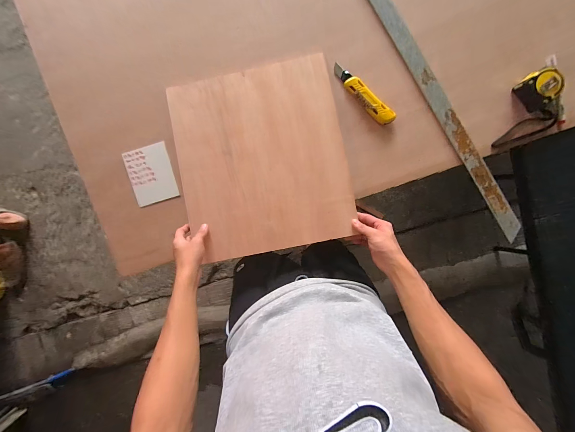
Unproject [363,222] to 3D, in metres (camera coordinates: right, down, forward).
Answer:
(0.157, 0.014, 0.516)

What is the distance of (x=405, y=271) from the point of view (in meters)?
0.430

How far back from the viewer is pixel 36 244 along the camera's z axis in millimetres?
1418

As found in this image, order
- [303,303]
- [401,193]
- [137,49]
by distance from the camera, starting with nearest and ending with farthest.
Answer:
[303,303] < [137,49] < [401,193]

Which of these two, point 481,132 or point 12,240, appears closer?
point 481,132

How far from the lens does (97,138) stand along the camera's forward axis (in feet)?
1.878

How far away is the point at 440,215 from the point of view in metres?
1.285

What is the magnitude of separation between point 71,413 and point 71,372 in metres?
0.237

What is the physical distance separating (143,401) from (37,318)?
174.7 centimetres

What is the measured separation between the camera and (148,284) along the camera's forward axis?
144.1 centimetres

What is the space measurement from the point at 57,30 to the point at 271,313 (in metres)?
0.742

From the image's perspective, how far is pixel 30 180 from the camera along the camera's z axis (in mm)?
1363

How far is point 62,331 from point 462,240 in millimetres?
2323

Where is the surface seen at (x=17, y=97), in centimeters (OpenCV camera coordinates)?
(-149.7, -65.8, 138.1)

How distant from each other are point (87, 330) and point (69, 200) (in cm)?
76.0

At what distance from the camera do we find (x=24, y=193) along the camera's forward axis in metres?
1.376

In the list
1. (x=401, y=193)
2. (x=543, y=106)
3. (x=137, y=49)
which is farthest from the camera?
(x=401, y=193)

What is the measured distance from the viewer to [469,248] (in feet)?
4.265

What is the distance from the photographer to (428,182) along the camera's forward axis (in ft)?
4.109

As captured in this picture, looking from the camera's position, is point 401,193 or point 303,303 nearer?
point 303,303

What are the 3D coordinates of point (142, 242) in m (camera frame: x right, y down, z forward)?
(-0.355, 0.064, 0.609)

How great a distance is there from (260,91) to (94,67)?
0.381 meters

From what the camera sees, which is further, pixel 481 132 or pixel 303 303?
pixel 481 132
